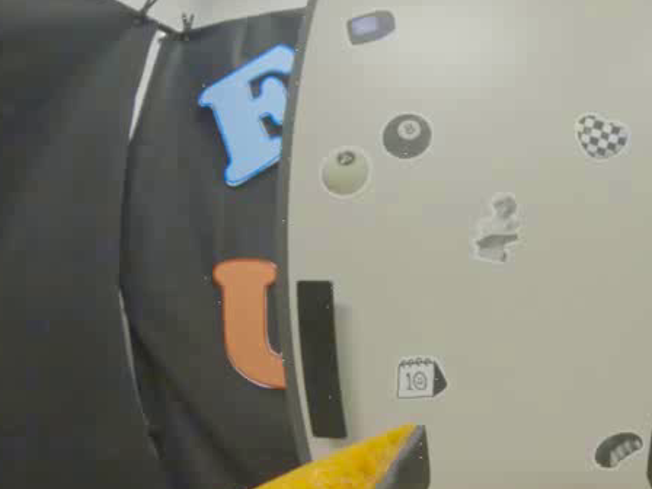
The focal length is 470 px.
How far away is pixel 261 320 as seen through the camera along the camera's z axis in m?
1.02

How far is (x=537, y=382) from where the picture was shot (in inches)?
14.28

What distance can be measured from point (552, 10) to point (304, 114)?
28.5cm

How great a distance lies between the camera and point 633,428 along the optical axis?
324 millimetres

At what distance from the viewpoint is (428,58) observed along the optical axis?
0.43 m

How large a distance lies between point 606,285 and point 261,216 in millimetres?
834

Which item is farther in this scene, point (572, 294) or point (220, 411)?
point (220, 411)

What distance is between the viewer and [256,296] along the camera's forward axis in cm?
103.3

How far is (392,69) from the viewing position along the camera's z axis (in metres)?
0.44

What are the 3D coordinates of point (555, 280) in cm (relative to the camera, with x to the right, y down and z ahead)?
(19.4, 3.6, 36.6)

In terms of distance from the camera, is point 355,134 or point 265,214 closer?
point 355,134

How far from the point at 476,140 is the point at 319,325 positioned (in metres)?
0.24

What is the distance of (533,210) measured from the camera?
0.38 m

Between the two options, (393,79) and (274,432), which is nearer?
(393,79)

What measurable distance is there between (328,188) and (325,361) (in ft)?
0.60

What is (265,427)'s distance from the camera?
3.287ft

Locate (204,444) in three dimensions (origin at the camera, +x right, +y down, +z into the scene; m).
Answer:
(-0.359, 0.541, 1.048)

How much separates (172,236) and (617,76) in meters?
1.03

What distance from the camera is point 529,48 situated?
0.40 metres

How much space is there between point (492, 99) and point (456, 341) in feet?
0.85

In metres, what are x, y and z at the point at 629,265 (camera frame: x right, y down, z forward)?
(0.258, 0.022, 0.342)
